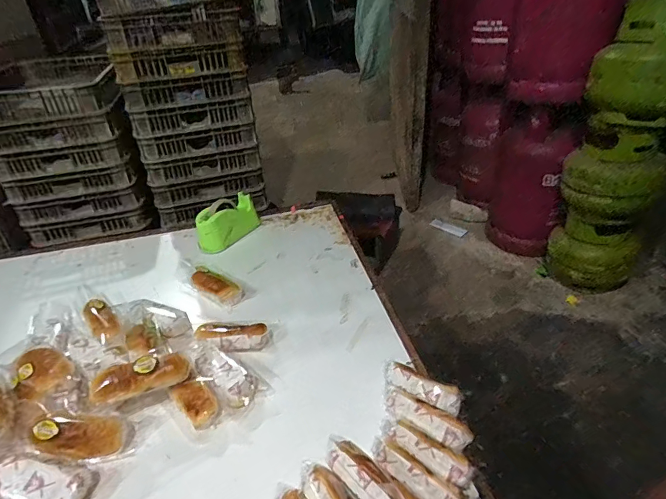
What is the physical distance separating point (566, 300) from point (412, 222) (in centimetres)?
63.6

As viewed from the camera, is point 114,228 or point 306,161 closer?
point 114,228

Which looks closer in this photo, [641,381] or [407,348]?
[407,348]

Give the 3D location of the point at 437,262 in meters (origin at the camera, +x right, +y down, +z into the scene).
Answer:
(0.375, 0.045, 1.528)

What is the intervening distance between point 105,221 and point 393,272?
1.018m

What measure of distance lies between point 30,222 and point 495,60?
162.9cm

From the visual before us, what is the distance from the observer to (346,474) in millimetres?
545

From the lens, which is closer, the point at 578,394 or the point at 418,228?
the point at 578,394

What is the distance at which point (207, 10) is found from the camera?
122.9 cm

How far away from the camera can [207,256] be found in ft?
3.759

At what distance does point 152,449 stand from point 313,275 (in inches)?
20.38

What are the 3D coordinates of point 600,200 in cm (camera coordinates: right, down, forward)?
(72.2, -13.3, 114.9)

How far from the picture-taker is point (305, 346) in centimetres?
87.8

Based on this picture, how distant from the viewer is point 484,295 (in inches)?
56.24

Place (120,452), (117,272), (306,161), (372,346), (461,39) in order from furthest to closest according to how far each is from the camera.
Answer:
(306,161)
(461,39)
(117,272)
(372,346)
(120,452)

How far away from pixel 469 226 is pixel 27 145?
154.7cm

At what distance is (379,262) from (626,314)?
2.537 feet

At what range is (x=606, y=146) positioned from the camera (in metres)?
1.055

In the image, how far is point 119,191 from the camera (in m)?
1.451

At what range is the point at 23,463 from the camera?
637 millimetres

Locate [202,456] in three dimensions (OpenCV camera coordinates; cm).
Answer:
(-21.3, 33.9, 69.5)

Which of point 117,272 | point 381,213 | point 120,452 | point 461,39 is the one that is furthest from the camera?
point 461,39

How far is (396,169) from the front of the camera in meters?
2.005
